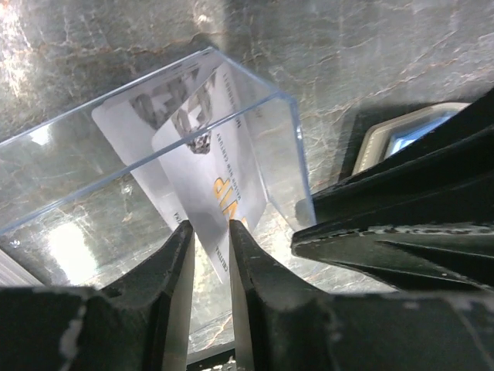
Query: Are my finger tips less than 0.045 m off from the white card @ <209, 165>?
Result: yes
